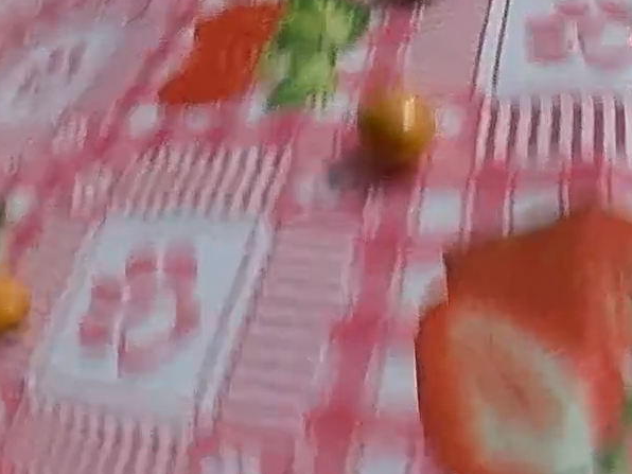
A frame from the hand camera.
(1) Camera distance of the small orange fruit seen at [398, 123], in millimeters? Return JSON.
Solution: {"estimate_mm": 181}
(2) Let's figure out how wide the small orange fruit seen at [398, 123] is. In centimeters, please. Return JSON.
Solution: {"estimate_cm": 2}
